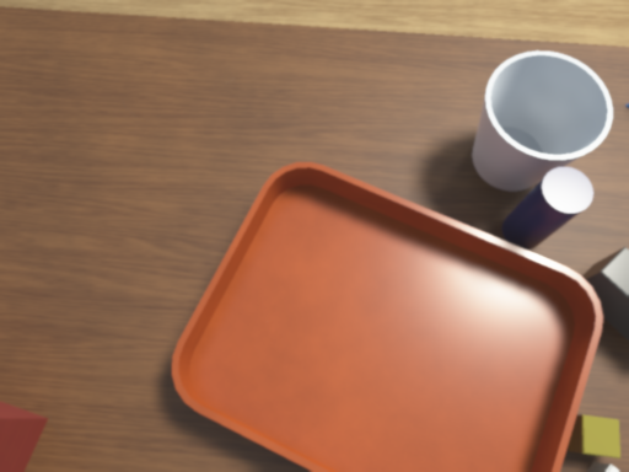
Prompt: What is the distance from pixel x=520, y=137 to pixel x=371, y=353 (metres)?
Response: 0.217

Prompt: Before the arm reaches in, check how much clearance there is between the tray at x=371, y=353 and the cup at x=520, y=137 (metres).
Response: 0.050

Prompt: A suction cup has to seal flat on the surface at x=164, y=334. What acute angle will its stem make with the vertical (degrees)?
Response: 0

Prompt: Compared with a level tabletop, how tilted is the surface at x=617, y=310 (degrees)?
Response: 90

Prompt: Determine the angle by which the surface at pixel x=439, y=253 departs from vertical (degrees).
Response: 90

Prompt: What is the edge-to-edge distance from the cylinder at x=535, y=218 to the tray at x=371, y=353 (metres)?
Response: 0.015

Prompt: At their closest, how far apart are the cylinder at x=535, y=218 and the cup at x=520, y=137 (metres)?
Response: 0.005

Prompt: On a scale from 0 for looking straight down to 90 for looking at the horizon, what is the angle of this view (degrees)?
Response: 19

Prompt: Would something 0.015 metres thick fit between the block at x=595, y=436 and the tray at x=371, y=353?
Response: nope

